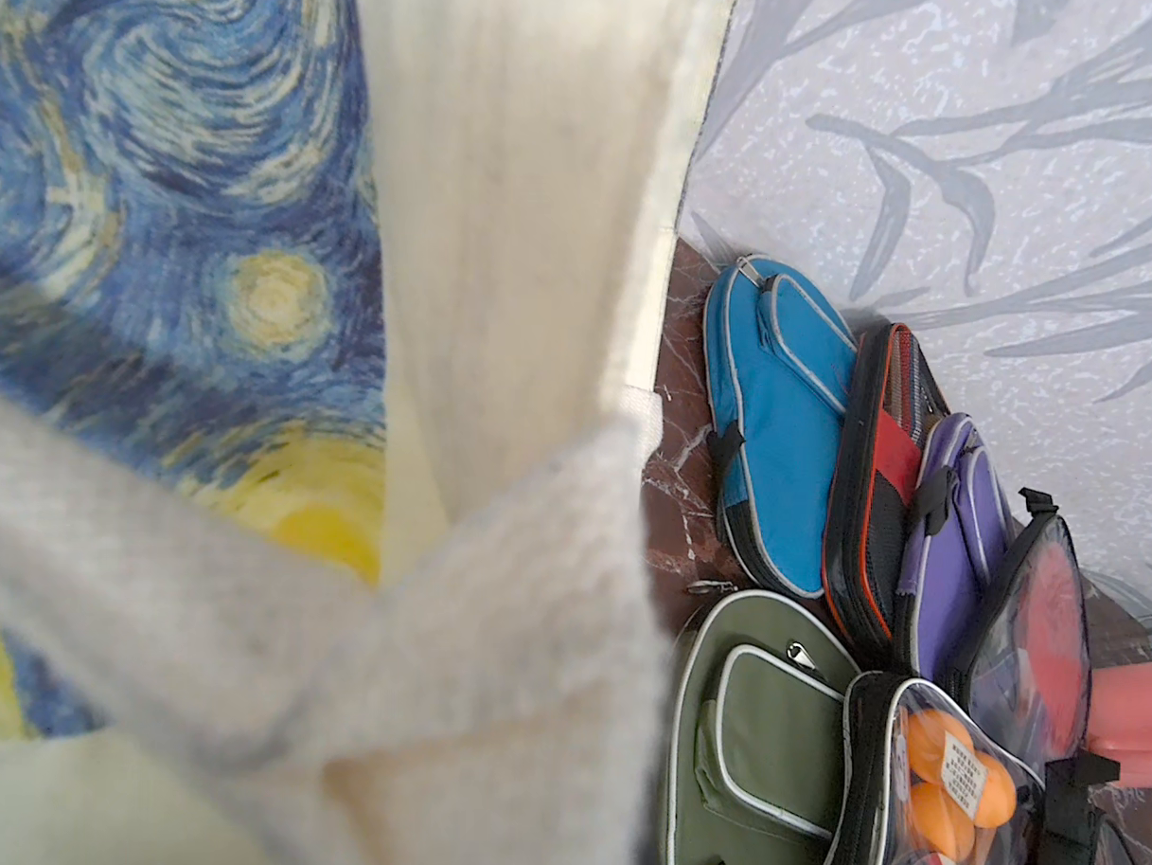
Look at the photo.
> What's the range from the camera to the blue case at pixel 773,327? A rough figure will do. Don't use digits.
Nineteen inches
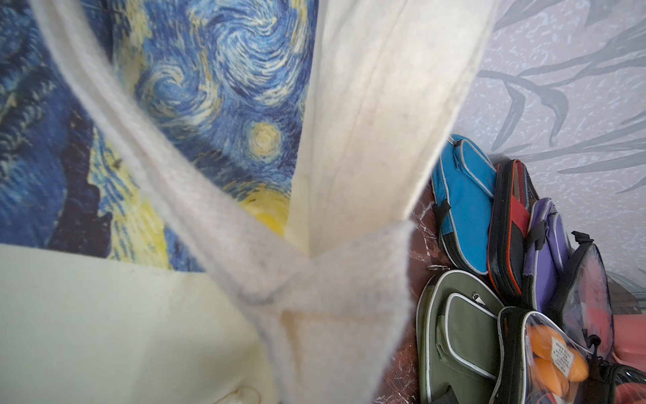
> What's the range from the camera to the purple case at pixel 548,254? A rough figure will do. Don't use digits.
Sixteen inches
